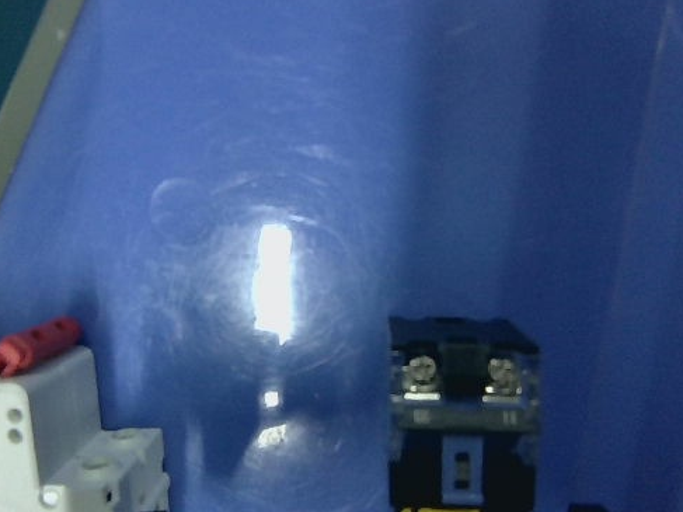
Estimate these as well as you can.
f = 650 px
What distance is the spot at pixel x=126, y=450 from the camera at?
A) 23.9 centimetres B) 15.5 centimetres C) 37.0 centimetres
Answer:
B)
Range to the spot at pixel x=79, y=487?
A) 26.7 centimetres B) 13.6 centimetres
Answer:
B)
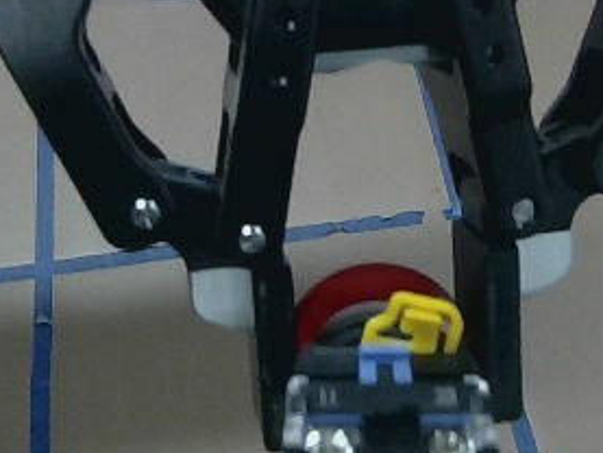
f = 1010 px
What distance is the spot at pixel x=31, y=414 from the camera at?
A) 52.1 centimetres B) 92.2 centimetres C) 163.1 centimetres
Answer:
A)
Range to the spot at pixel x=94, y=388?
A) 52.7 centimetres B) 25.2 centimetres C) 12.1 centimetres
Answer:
A)
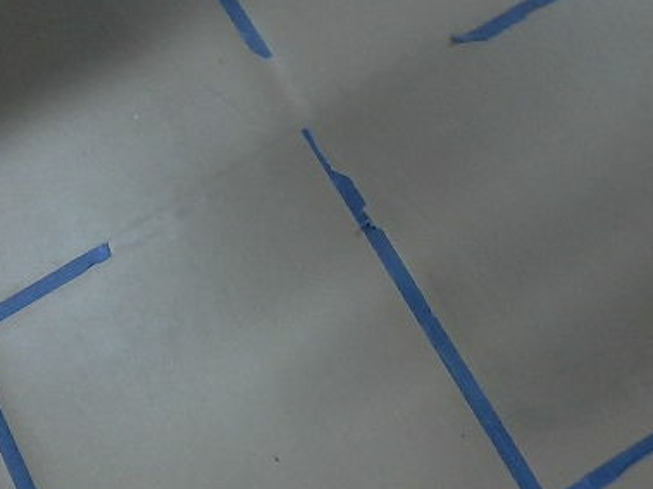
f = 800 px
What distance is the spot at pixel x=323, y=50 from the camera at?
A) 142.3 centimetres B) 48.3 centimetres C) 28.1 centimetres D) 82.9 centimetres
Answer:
B)
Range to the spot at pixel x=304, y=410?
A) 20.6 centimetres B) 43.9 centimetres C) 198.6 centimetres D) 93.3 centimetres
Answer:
B)
